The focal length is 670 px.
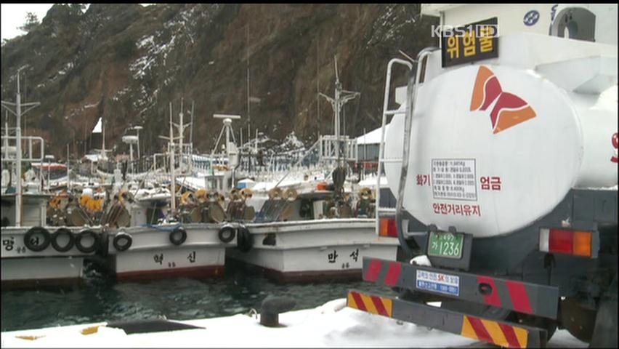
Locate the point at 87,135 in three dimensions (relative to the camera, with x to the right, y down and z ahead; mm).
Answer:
(-23915, -4188, 71938)

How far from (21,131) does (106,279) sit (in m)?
4.22

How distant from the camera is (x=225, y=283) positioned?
56.4 feet

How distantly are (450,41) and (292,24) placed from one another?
2549 inches

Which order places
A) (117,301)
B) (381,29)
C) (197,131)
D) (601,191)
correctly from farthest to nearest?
(197,131) > (381,29) > (117,301) > (601,191)

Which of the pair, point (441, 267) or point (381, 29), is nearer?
point (441, 267)

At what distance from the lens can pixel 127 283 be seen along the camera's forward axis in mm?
16703

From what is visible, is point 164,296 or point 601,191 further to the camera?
point 164,296

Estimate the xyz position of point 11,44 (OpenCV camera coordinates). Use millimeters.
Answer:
(-2743, -1196, 6156)

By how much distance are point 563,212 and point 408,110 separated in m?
1.42

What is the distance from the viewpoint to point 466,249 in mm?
4832

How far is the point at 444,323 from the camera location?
4.81m

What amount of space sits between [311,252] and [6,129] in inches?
357

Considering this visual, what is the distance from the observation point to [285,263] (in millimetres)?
17000

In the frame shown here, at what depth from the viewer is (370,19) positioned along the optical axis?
2375 inches

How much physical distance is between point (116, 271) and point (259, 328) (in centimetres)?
1234

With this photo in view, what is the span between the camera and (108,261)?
17.4 m

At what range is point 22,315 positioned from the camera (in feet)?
43.0

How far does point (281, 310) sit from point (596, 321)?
2467 millimetres

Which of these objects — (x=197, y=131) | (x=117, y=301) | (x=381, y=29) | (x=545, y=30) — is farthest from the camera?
(x=197, y=131)

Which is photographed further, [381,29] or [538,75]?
[381,29]

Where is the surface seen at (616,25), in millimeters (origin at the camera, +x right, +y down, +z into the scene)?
(2218, -1079, 4824)

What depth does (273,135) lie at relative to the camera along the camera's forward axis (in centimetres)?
6531
